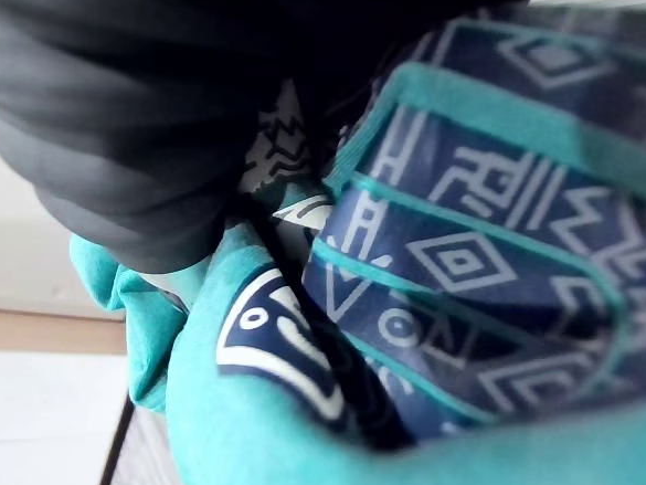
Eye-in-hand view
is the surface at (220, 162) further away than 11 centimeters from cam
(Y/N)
N
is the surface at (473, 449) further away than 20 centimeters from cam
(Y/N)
N
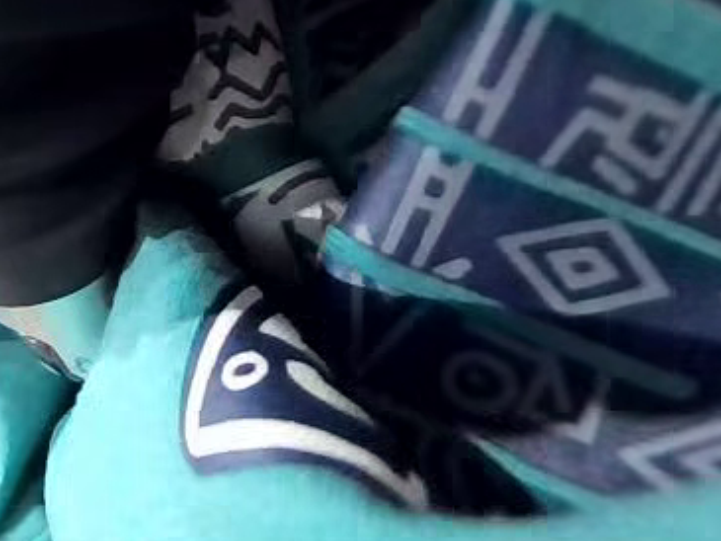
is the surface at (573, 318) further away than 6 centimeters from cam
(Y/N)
Y
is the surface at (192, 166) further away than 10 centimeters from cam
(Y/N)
N
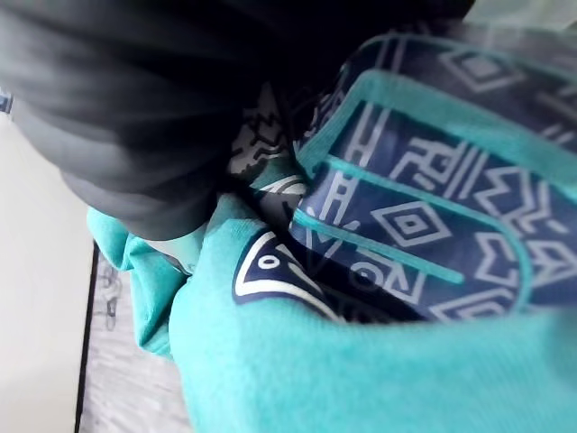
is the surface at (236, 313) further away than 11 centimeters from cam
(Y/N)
N
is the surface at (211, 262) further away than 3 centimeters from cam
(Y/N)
Y
